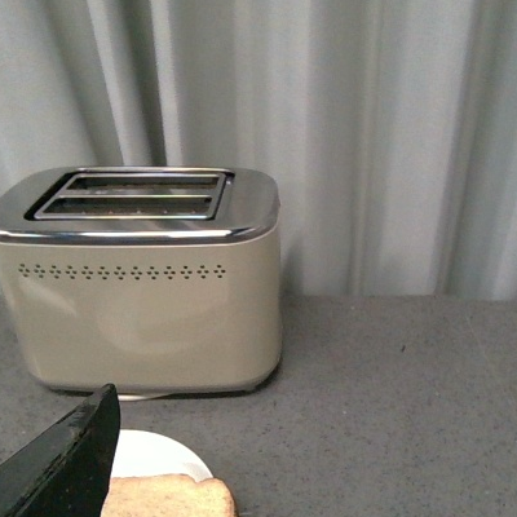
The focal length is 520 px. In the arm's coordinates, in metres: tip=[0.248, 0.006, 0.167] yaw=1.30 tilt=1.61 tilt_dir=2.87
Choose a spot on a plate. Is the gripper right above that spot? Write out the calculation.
Plate: pixel (157, 455)
Going straight down, the gripper lands: below the picture
Offset right in the picture ≈ -0.117 m
Offset up in the picture ≈ 0.233 m
Picture right, in the arm's axes = (cos(yaw), sin(yaw)) = (cos(1.30), sin(1.30)) = (0.267, 0.964)
Picture up, in the arm's axes = (-sin(yaw), cos(yaw)) = (-0.964, 0.267)
Move = offset right · picture right + offset up · picture up = -0.117 · (0.267, 0.964) + 0.233 · (-0.964, 0.267) = (-0.256, -0.051) m
New position = tip + move = (0.248, 0.006) + (-0.256, -0.051) = (-0.008, -0.045) m
Length of the move = √((-0.256)² + (-0.051)²) = 0.261 m
Lined up (within 0.02 m)? 0.261 ≥ 0.02, so no
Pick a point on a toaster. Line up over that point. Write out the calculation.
Toaster: pixel (141, 291)
Going straight down, the gripper lands: below the picture
Offset right in the picture ≈ -0.126 m
Offset up in the picture ≈ 0.295 m
Picture right, in the arm's axes = (cos(yaw), sin(yaw)) = (cos(1.30), sin(1.30)) = (0.267, 0.964)
Picture up, in the arm's axes = (-sin(yaw), cos(yaw)) = (-0.964, 0.267)
Move = offset right · picture right + offset up · picture up = -0.126 · (0.267, 0.964) + 0.295 · (-0.964, 0.267) = (-0.318, -0.043) m
New position = tip + move = (0.248, 0.006) + (-0.318, -0.043) = (-0.070, -0.037) m
Length of the move = √((-0.318)² + (-0.043)²) = 0.321 m
Lined up to begin with (within 0.02 m)? 0.321 ≥ 0.02, so no
